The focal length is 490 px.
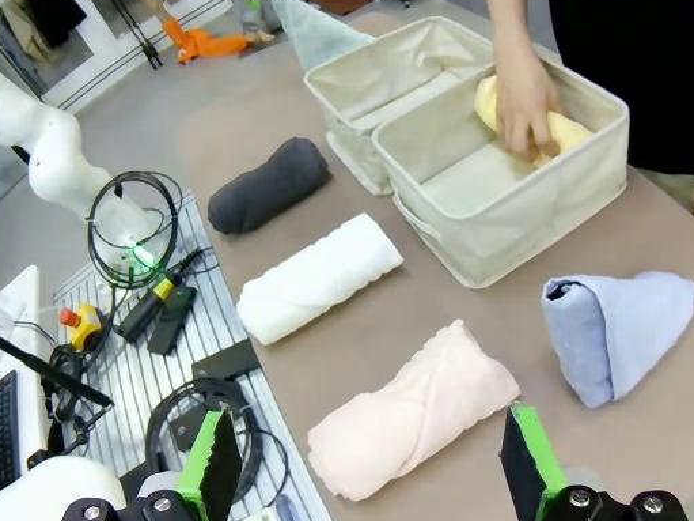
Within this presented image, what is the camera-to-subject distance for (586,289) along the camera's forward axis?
1.190 ft

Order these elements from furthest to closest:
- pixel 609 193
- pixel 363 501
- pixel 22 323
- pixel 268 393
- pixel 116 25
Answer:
1. pixel 116 25
2. pixel 22 323
3. pixel 268 393
4. pixel 609 193
5. pixel 363 501

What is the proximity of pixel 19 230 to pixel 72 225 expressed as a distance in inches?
31.44

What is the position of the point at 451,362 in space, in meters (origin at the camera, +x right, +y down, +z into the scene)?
(0.103, 0.101, 0.473)

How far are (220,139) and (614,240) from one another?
2.608 ft

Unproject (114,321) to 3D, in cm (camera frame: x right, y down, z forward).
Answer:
(-52.0, 13.3, 101.4)

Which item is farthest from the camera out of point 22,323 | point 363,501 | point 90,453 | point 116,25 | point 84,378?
point 116,25

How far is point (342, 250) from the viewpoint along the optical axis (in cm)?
62.4

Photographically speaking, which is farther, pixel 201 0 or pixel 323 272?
pixel 201 0

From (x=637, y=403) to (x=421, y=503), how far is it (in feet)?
0.856

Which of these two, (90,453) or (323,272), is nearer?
(323,272)

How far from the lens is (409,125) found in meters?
0.663

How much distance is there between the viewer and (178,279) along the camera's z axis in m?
1.011

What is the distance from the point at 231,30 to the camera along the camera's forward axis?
11.850 feet

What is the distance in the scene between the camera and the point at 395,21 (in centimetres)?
108.2

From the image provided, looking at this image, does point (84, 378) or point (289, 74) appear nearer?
point (84, 378)

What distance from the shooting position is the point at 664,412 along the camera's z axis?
0.436 m

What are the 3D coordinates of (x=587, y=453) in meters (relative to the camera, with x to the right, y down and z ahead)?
(0.251, 0.203, 0.447)

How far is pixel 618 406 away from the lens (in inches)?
18.17

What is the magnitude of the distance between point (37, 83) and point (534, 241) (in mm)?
4496

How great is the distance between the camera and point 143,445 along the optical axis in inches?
32.26

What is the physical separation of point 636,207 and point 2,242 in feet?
13.667

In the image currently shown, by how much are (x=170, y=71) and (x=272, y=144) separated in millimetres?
3258
